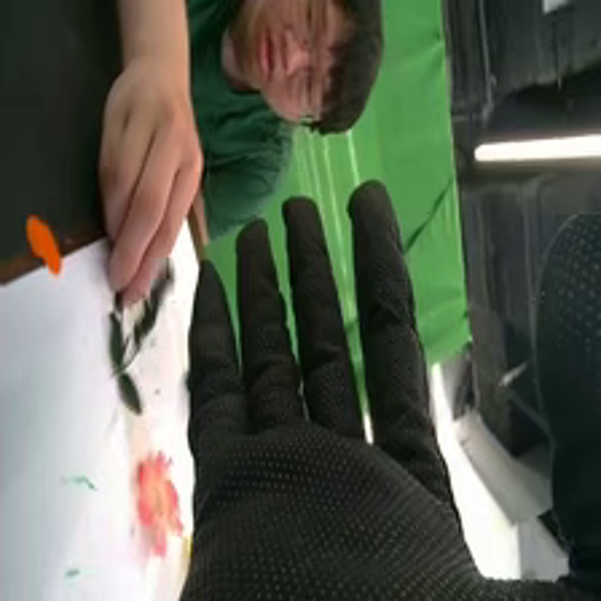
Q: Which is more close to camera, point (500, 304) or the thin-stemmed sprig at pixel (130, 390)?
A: thin-stemmed sprig at pixel (130, 390)
